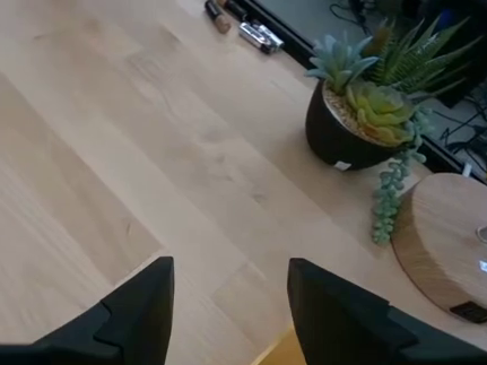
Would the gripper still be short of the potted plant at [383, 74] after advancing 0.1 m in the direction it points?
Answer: yes
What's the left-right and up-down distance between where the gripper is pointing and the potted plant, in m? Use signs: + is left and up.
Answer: [-0.154, +0.052]
